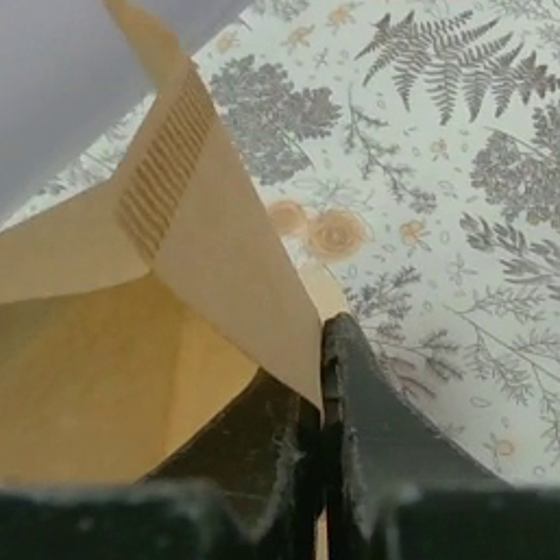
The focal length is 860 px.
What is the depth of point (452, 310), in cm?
52.0
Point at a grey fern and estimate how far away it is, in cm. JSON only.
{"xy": [473, 66], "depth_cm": 61.0}
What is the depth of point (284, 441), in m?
0.091
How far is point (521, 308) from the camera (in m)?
0.509
